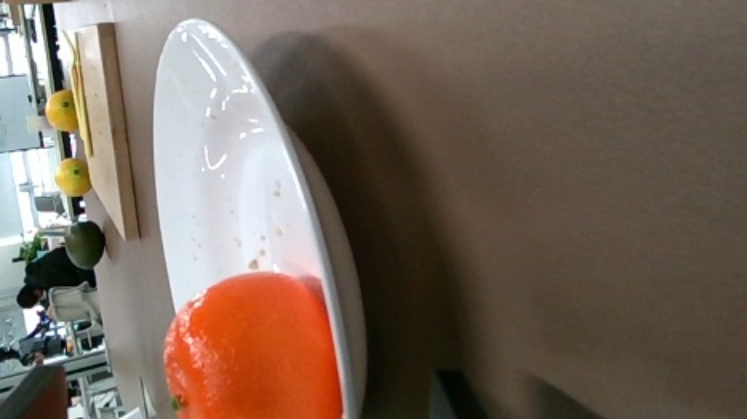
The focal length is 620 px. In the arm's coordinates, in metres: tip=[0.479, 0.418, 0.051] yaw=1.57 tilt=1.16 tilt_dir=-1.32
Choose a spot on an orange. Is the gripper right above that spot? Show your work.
Orange: pixel (250, 362)
Where the gripper would land: (360, 350)
Offset right in the picture ~ -0.033 m
Offset up in the picture ~ -0.020 m
Picture right, in the arm's axes = (cos(yaw), sin(yaw)) = (cos(1.57), sin(1.57)) = (0.001, 1.000)
Picture up, in the arm's axes = (-sin(yaw), cos(yaw)) = (-1.000, 0.001)
Move = offset right * picture right + offset up * picture up = -0.033 * (0.001, 1.000) + (-0.020) * (-1.000, 0.001) = (0.020, -0.033) m
New position = tip + move = (0.479, 0.418) + (0.020, -0.033) = (0.499, 0.385) m
Length of the move = sqrt(0.020**2 + (-0.033)**2) = 0.039 m
Lined up (within 0.02 m)? 0.039 >= 0.02, so no
